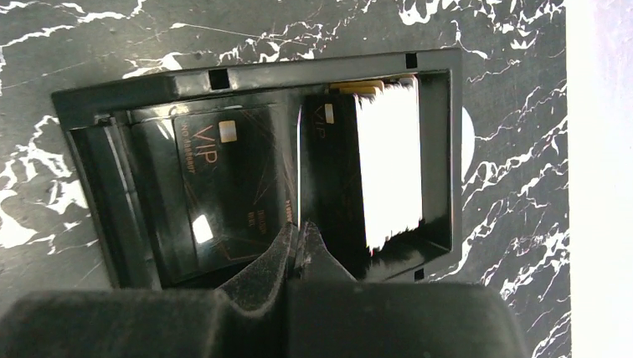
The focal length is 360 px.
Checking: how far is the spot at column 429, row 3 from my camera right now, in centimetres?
about 26.4 cm

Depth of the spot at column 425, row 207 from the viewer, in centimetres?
about 21.9 cm

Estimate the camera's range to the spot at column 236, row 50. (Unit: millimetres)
about 206 mm

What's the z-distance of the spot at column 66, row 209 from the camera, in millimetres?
about 180 mm

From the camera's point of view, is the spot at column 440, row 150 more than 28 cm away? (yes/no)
no

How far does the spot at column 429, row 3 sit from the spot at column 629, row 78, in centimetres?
about 22.5 cm

